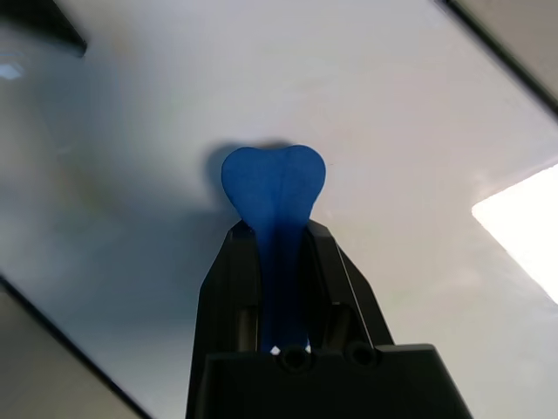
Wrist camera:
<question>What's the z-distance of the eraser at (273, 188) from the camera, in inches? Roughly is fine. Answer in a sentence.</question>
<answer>The eraser at (273, 188) sits 5 in from the camera.</answer>
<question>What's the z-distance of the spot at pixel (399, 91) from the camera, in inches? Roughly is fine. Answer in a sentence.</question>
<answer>The spot at pixel (399, 91) sits 6 in from the camera.</answer>
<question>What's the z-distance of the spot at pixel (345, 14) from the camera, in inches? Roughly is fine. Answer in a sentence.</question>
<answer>The spot at pixel (345, 14) sits 5 in from the camera.</answer>
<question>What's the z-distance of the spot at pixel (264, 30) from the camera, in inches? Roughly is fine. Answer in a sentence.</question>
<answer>The spot at pixel (264, 30) sits 5 in from the camera.</answer>
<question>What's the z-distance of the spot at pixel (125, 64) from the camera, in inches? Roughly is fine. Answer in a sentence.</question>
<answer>The spot at pixel (125, 64) sits 6 in from the camera.</answer>
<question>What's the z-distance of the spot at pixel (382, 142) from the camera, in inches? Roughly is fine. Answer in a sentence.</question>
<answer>The spot at pixel (382, 142) sits 6 in from the camera.</answer>
